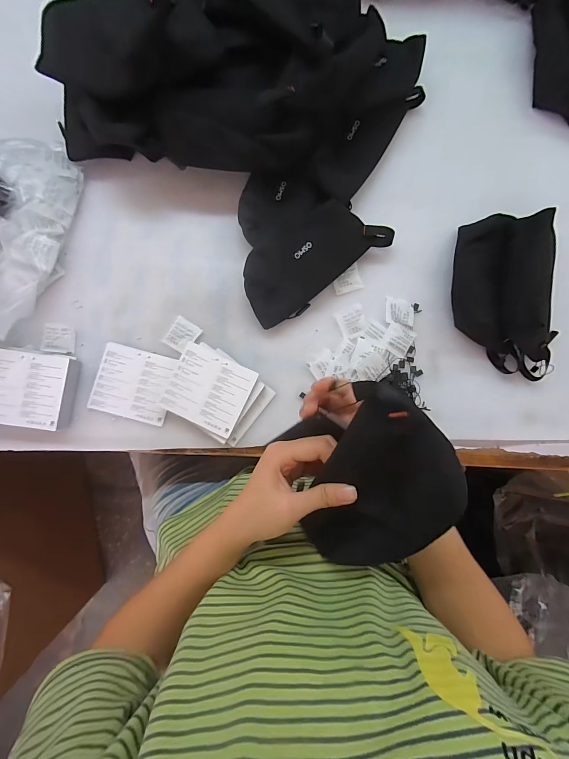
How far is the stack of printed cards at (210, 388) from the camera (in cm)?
41.9
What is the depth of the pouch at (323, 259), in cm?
42.8
